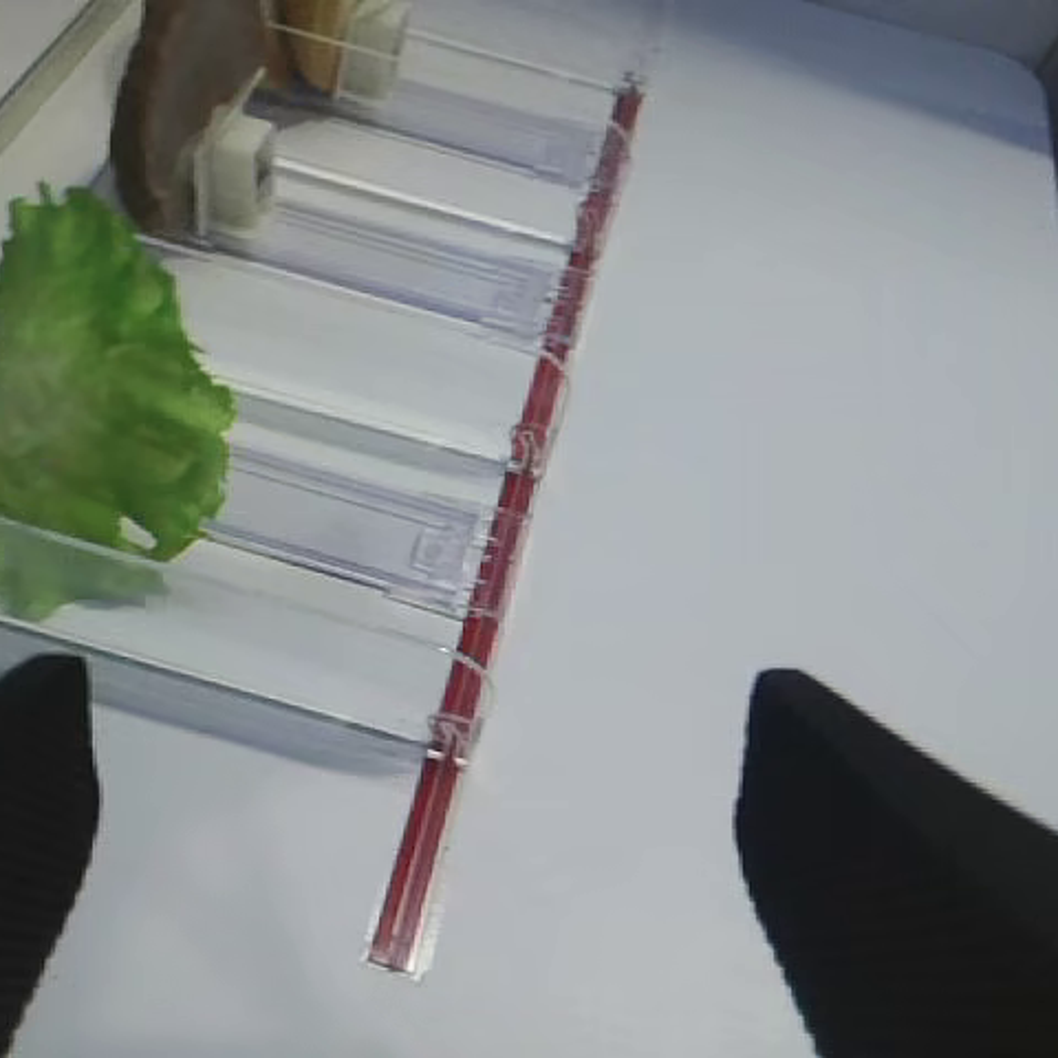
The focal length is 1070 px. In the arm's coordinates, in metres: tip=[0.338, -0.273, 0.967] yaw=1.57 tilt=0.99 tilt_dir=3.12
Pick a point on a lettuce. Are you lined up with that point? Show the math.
Lettuce: pixel (91, 424)
Spot straight below the gripper: (394, 1003)
Gap right in the picture ≈ -0.083 m
Gap up in the picture ≈ 0.127 m
Picture right, in the arm's axes = (cos(yaw), sin(yaw)) = (cos(1.57), sin(1.57)) = (0.001, 1.000)
Picture up, in the arm's axes = (-sin(yaw), cos(yaw)) = (-1.000, 0.001)
Move = gap right × picture right + gap up × picture up = -0.083 × (0.001, 1.000) + 0.127 × (-1.000, 0.001) = (-0.127, -0.083) m
Target = tip + move = (0.338, -0.273) + (-0.127, -0.083) = (0.211, -0.356) m
Length of the move = √((-0.127)² + (-0.083)²) = 0.152 m
Lined up (within 0.02 m)? 0.152 ≥ 0.02, so no
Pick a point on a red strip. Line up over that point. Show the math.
Red strip: pixel (424, 832)
Spot straight below the gripper: (394, 1003)
Gap right in the picture ≈ 0.007 m
Gap up in the picture ≈ 0.041 m
Picture right, in the arm's axes = (cos(yaw), sin(yaw)) = (cos(1.57), sin(1.57)) = (0.001, 1.000)
Picture up, in the arm's axes = (-sin(yaw), cos(yaw)) = (-1.000, 0.001)
Move = gap right × picture right + gap up × picture up = 0.007 × (0.001, 1.000) + 0.041 × (-1.000, 0.001) = (-0.041, 0.007) m
Target = tip + move = (0.338, -0.273) + (-0.041, 0.007) = (0.297, -0.266) m
Length of the move = √((-0.041)² + 0.007²) = 0.042 m
Lined up already (within 0.02 m)? 0.042 ≥ 0.02, so no
